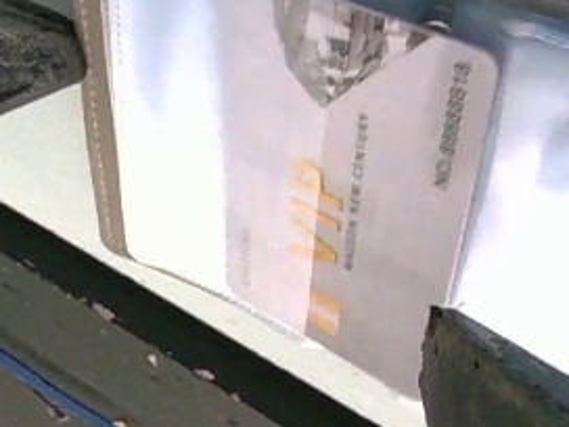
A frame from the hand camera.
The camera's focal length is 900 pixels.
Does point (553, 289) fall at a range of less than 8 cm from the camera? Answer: no
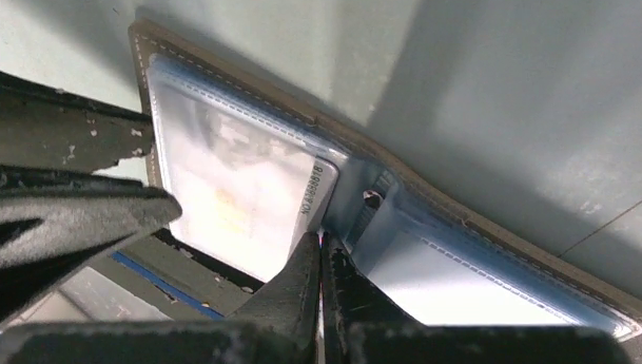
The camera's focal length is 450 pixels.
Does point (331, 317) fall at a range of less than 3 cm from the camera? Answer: no
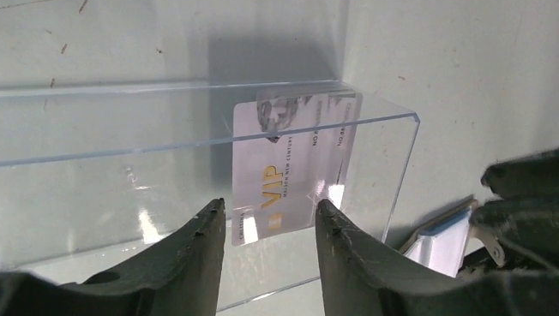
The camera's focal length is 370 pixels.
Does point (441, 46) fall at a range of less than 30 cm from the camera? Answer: yes
